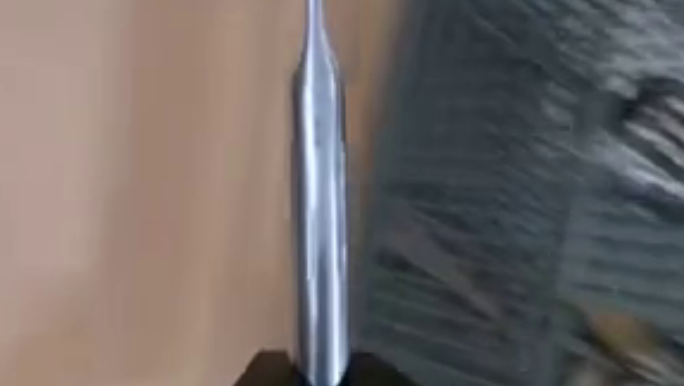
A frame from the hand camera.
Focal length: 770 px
Tell me: the spot at column 36, row 206 or the spot at column 423, row 117, which is nearer the camera? spot at column 36, row 206
Tell me: the spot at column 344, row 29 or the spot at column 589, row 127, which is nearer the camera? spot at column 589, row 127
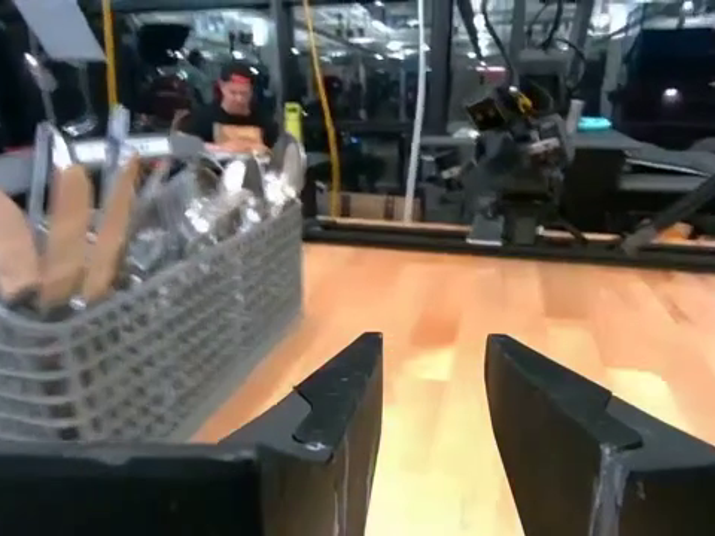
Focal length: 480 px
Tell me: the spot at column 601, row 423 or the person seen at column 239, row 97, which is nearer the camera? spot at column 601, row 423
Tell me: the spot at column 437, row 343 or the spot at column 699, row 81, which is nearer the camera? spot at column 437, row 343
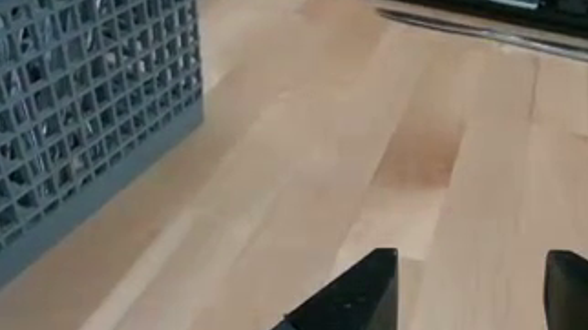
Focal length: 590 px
Tell me: the spot at column 251, row 268 or the spot at column 196, row 24, which is nearer the camera? spot at column 251, row 268
Tell me: the spot at column 2, row 217 or the spot at column 198, row 92, which is nearer the camera? spot at column 2, row 217
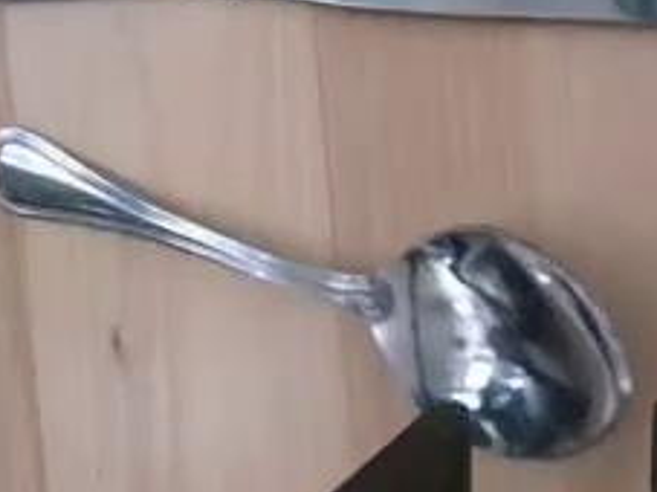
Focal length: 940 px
Tell me: the spot at column 450, row 221 or the small shiny spoon seen at column 496, row 340, which is nearer the camera? small shiny spoon seen at column 496, row 340
